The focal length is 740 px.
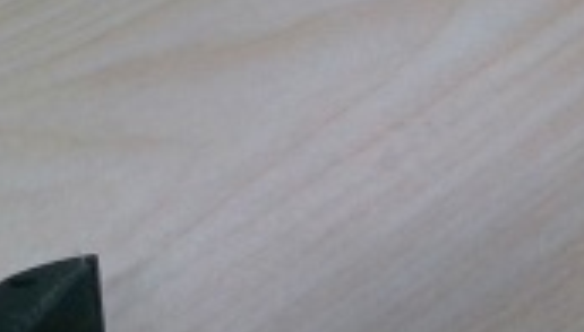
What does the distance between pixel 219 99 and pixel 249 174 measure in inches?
0.66

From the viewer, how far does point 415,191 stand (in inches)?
4.65

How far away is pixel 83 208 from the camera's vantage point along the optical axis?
0.12 meters

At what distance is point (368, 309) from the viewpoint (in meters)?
0.11

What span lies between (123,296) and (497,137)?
0.07 m

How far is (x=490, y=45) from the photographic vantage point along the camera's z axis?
5.31 inches

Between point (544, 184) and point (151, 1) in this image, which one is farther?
point (151, 1)

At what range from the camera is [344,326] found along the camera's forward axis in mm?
105

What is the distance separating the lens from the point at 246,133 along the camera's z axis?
12.6 cm

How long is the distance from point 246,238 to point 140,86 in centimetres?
3.7

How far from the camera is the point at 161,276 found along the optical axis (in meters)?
0.11

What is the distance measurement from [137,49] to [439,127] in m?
0.06

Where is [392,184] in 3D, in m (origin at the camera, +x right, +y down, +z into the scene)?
(0.016, 0.003, 0.119)

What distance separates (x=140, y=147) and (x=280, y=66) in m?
0.03

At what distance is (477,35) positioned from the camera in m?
0.14

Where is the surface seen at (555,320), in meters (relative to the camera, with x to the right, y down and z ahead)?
(0.039, 0.023, 0.104)

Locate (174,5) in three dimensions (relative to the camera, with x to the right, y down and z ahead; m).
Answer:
(-0.022, -0.030, 0.145)

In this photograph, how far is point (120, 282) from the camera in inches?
4.39
